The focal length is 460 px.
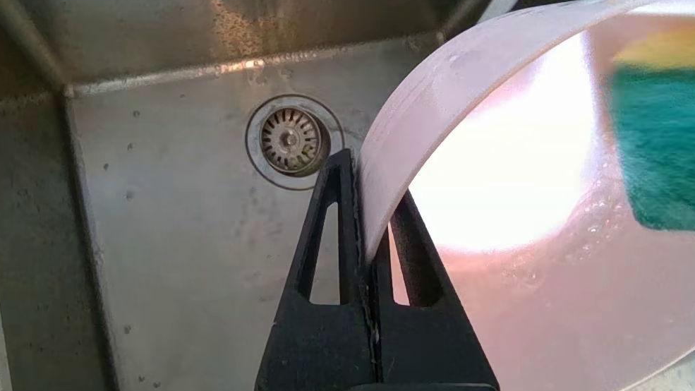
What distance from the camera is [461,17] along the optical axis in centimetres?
58.7

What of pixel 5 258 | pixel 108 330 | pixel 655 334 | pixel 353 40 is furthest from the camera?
pixel 353 40

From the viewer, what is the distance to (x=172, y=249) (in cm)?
47.2

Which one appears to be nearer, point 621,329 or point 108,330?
point 621,329

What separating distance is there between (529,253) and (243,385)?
1.222 ft

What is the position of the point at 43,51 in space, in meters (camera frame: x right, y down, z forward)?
(-0.285, -0.135, 0.403)

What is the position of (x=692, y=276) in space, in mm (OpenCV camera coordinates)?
(118, 28, 167)

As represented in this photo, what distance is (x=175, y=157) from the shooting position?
1.609 feet

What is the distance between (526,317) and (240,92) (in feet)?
1.416

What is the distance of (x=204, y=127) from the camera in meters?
0.508

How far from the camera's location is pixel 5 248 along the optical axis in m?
0.263

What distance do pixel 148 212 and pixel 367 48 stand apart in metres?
0.337

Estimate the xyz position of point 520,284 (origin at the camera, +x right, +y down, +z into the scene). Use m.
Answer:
(0.068, 0.035, 0.187)

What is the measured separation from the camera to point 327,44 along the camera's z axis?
0.564 meters

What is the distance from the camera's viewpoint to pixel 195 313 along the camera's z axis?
0.469m

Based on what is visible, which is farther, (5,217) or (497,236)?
(5,217)

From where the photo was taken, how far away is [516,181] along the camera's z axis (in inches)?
7.08

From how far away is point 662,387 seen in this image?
14.42 inches

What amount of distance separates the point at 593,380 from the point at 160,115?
464mm

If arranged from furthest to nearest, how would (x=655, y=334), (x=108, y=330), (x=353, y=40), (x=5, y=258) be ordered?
(x=353, y=40), (x=108, y=330), (x=5, y=258), (x=655, y=334)

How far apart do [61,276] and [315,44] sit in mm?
373

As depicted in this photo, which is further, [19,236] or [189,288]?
[189,288]

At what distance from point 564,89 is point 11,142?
350 mm
